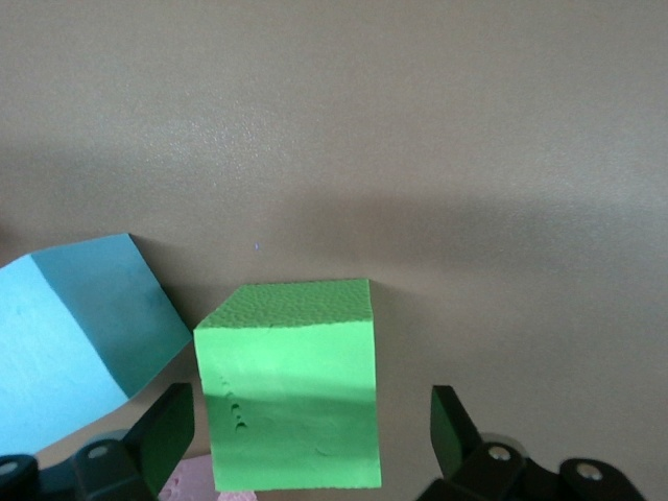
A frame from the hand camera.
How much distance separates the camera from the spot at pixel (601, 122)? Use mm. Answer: roughly 173 millimetres
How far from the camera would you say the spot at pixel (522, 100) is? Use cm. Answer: roughly 17.2 centimetres
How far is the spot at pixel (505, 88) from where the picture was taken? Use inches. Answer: roughly 6.8 inches
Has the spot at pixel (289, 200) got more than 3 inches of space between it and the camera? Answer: yes
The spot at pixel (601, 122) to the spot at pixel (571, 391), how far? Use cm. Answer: roughly 12.6 centimetres
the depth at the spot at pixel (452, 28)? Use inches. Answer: roughly 6.6 inches
